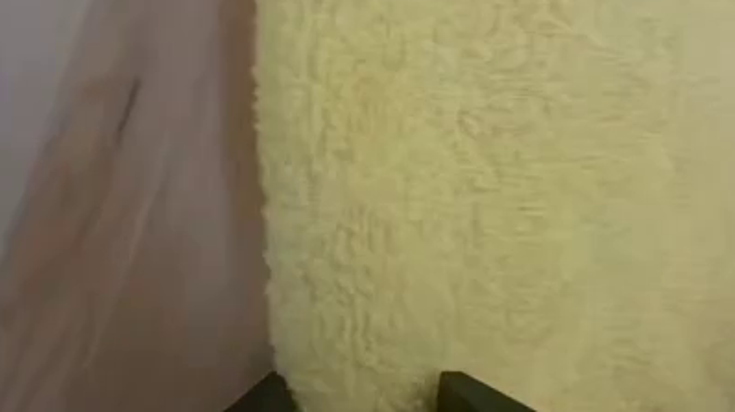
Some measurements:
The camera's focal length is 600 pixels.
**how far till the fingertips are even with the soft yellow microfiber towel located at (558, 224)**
Approx. 1.6 centimeters.

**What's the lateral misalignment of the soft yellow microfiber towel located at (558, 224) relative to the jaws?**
It's 3.8 centimeters right.

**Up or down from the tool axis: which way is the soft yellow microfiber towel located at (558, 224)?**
It's up.

